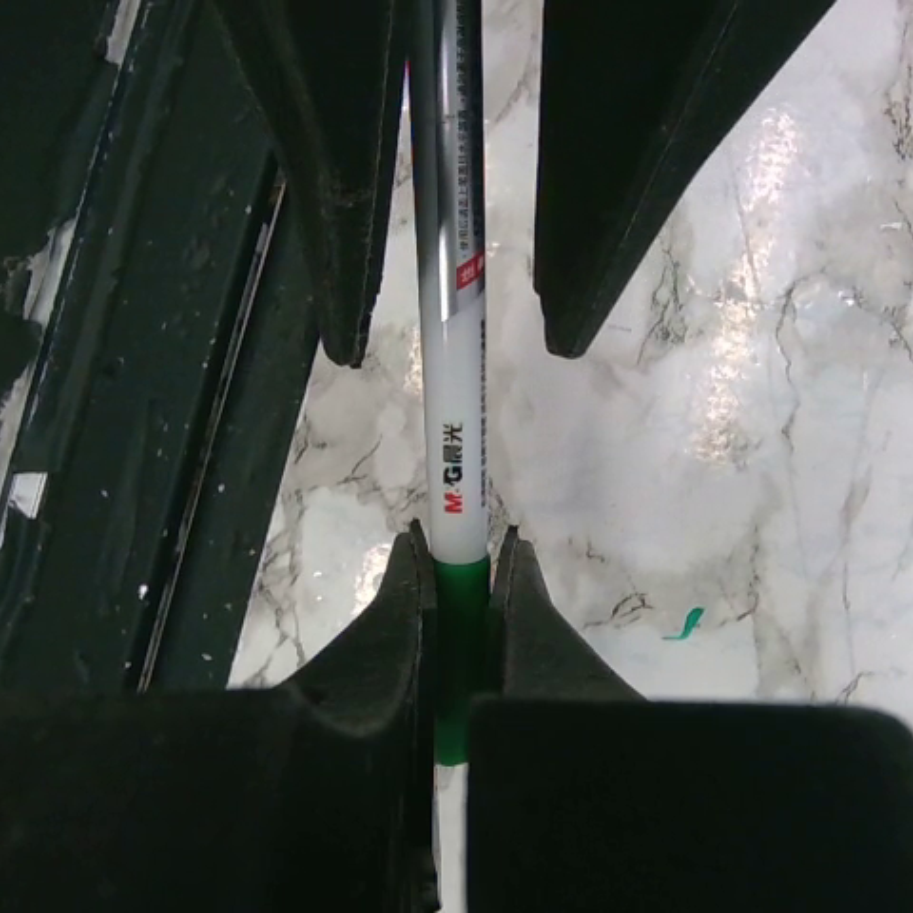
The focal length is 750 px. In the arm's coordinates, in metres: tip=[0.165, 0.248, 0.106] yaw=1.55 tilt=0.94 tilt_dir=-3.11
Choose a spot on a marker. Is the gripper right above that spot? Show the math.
Marker: pixel (446, 65)
Going straight down, the gripper lands at: (511, 541)
Offset right in the picture ≈ 0.003 m
Offset up in the picture ≈ 0.067 m
Picture right, in the arm's axes = (cos(yaw), sin(yaw)) = (cos(1.55), sin(1.55)) = (0.021, 1.000)
Picture up, in the arm's axes = (-sin(yaw), cos(yaw)) = (-1.000, 0.021)
Move = offset right × picture right + offset up × picture up = 0.003 × (0.021, 1.000) + 0.067 × (-1.000, 0.021) = (-0.067, 0.004) m
Target = tip + move = (0.165, 0.248) + (-0.067, 0.004) = (0.098, 0.252) m
Length of the move = √((-0.067)² + 0.004²) = 0.067 m
Lined up (within 0.02 m)? 0.067 ≥ 0.02, so no
